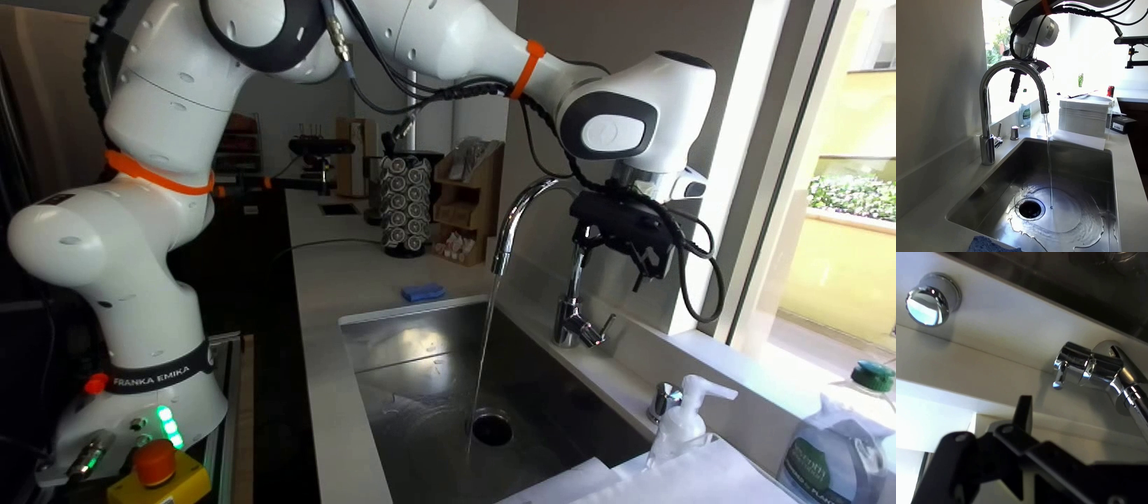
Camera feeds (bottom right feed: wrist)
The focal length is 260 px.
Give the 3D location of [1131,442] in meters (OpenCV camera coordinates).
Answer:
(0.159, 0.094, 0.356)

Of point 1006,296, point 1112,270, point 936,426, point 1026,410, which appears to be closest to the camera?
point 1026,410

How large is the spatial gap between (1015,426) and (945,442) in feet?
0.100

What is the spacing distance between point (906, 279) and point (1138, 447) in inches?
14.61

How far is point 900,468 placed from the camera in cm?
35.1

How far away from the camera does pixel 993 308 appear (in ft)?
1.084

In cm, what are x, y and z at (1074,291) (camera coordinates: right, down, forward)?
(10.4, -17.4, 50.4)

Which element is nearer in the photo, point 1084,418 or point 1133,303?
point 1084,418

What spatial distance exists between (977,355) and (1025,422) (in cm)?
23.7

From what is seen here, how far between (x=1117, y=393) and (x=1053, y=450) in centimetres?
23.5

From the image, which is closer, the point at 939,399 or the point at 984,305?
the point at 939,399

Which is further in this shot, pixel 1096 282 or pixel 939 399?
pixel 1096 282

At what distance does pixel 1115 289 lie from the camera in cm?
50.9

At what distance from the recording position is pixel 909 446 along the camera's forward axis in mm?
316

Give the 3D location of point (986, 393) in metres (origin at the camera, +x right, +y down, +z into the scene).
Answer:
(-0.039, 0.018, 0.296)

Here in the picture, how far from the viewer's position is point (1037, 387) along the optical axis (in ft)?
1.141

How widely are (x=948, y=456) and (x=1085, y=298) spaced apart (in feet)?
1.582

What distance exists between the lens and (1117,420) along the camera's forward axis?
36.3cm

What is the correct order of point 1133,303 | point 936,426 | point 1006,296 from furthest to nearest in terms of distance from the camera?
point 1133,303
point 1006,296
point 936,426

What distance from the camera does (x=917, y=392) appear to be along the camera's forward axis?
10.71 inches

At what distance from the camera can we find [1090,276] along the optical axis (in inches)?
19.33

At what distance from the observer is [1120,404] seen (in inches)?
11.83
